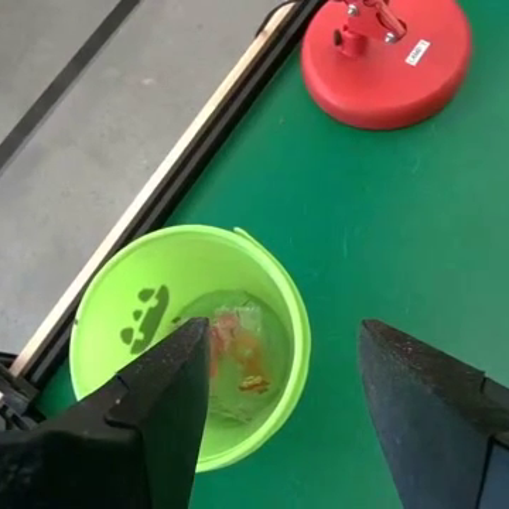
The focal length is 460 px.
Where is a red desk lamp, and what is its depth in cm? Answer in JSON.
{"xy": [386, 58], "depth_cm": 39.5}
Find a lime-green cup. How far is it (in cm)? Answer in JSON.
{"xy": [185, 262], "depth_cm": 34.0}
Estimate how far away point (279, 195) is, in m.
0.412
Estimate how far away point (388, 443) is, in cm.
9.0
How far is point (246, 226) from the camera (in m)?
0.411
